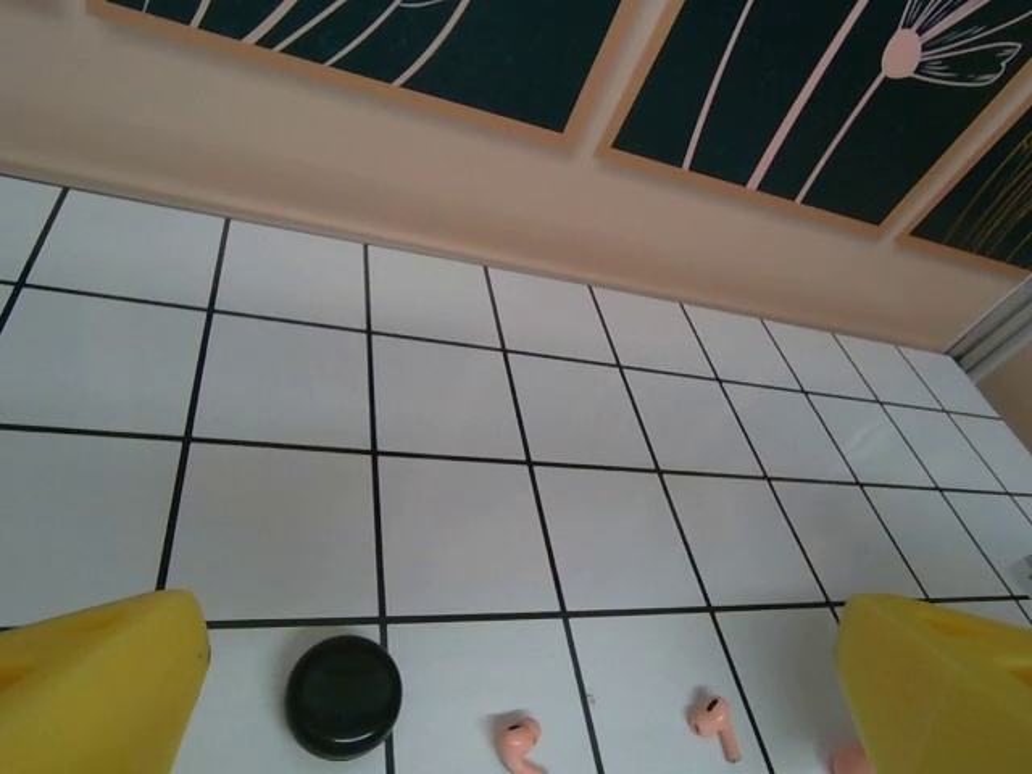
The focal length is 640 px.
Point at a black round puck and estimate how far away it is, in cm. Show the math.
Position in the image: (345, 695)
Edge pixels: (284, 697), (400, 697)
Apparent span = 400 - 284 = 116 px
True span ≈ 4.8 cm
Distance from the camera = focal length · true span / apparent span = 640 · 4.8 / 116 = 26.5 cm
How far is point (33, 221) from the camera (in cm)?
39.6
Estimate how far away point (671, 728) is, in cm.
32.7
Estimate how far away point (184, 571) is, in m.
0.293
